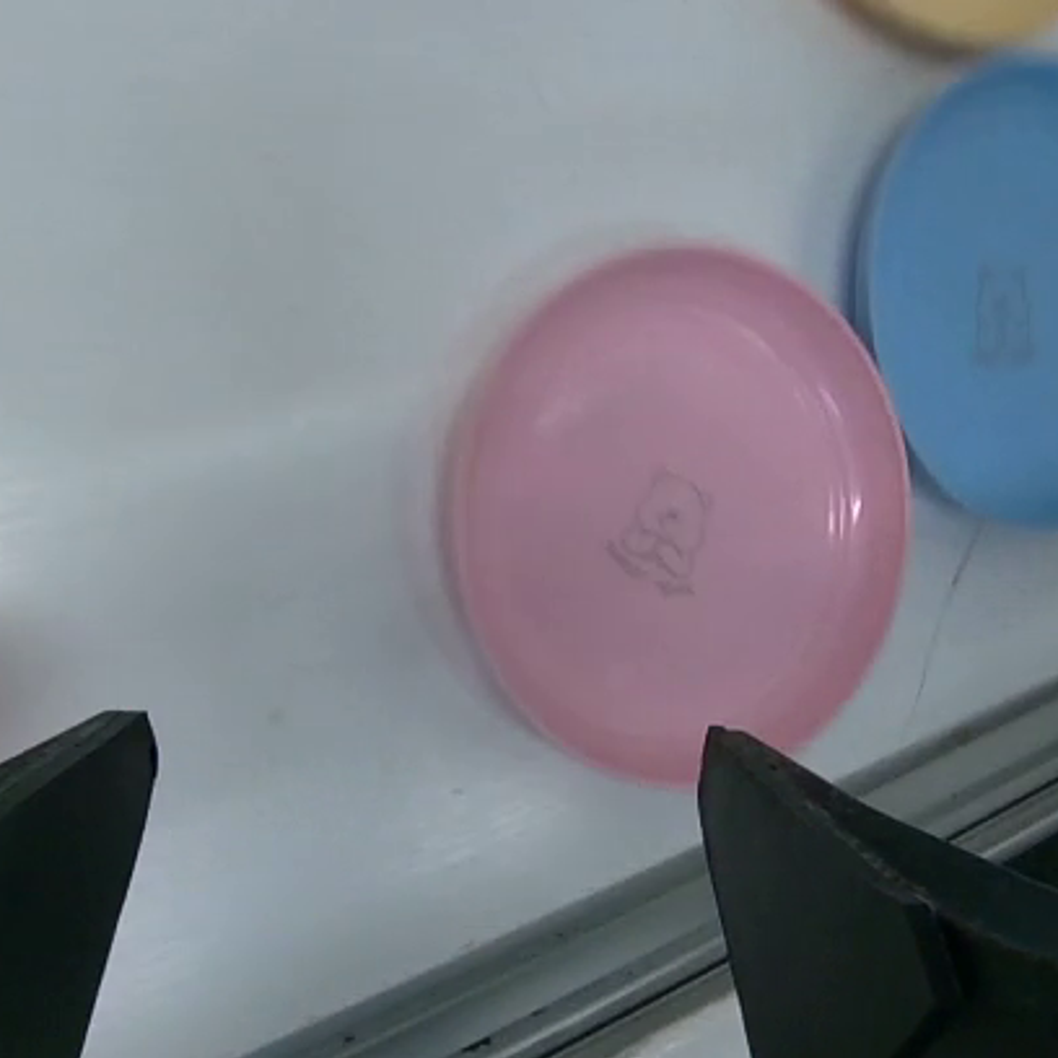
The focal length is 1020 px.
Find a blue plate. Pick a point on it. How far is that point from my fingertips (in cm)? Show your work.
Where the fingertips would meet: at (417, 746), depth ≈ 14.9 cm
Blue plate: at (1025, 247), depth ≈ 45.5 cm
Ahead = object depth - fingertip depth = 45.5 - 14.9 = 30.6 cm
Right of the fingertips ≈ 26.2 cm
Down from the fingertips ≈ -19.0 cm
Distance = √(ahead² + right² + down²) = √(30.6² + 26.2² + (-19.0)²) = 44.5 cm
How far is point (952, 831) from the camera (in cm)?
46.2
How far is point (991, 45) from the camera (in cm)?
43.7
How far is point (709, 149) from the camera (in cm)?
39.1
